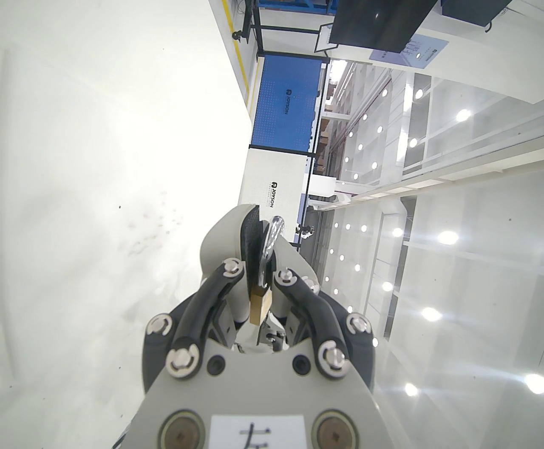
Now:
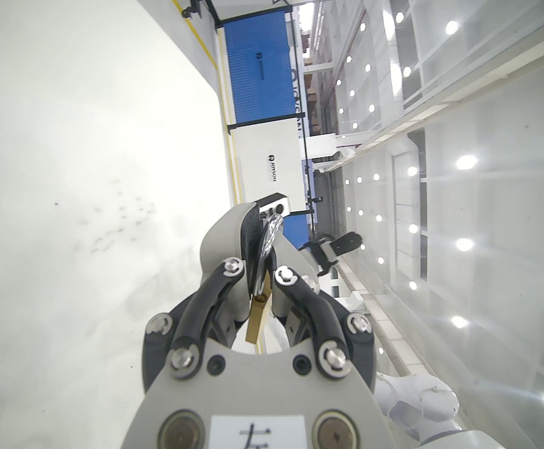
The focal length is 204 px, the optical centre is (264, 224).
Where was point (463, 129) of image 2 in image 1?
[452, 207]
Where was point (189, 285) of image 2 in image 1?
[184, 297]
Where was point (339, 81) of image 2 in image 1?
[351, 133]
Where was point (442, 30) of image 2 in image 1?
[454, 115]
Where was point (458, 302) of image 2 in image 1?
[414, 368]
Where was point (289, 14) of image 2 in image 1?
[325, 64]
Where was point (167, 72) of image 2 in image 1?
[224, 102]
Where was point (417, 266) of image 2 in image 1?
[383, 324]
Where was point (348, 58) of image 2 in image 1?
[364, 116]
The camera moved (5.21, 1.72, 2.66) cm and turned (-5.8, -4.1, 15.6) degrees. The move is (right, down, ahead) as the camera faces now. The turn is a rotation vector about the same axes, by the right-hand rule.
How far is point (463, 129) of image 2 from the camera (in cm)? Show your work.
Match in image 1: (452, 207)
Lens distortion: too large to triangulate
Estimated depth ≈ 333.9 cm
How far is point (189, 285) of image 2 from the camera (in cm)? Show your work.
Match in image 1: (184, 297)
Lens distortion: small
Corrected for the turn = (184, 297) rotated by (5.8, 4.1, -15.6) degrees = (221, 289)
Disparity in x = 221 - 189 = 32 px
Pixels from centre = 221 - 264 = -43 px
Depth = (focal length · move right - pixels from centre · move ahead) / disparity = (204 · 5.21 - (-43) · 2.66) / 32 = (1062.84 - (-114.38)) / 32 = 1177.22 / 32 = 36.8 cm
